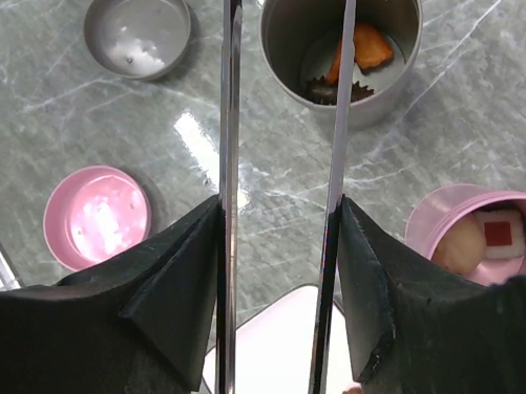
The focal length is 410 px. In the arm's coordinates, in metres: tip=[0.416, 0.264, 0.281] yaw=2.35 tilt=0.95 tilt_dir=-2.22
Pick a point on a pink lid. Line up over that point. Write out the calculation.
Pink lid: pixel (99, 213)
Where the gripper would land: (343, 188)
Gap right in the picture ≈ -0.265 m
Gap up in the picture ≈ -0.029 m
Picture right, in the arm's axes = (cos(yaw), sin(yaw)) = (cos(2.35), sin(2.35)) = (-0.703, 0.711)
Picture up, in the arm's axes = (-sin(yaw), cos(yaw)) = (-0.711, -0.703)
Move = gap right × picture right + gap up × picture up = -0.265 × (-0.703, 0.711) + (-0.029) × (-0.711, -0.703) = (0.207, -0.168) m
Goal = tip + move = (0.416, 0.264) + (0.207, -0.168) = (0.623, 0.096) m
Length of the move = √(0.207² + (-0.168)²) = 0.267 m
Lined up before moving (within 0.02 m)? 0.267 ≥ 0.02, so no
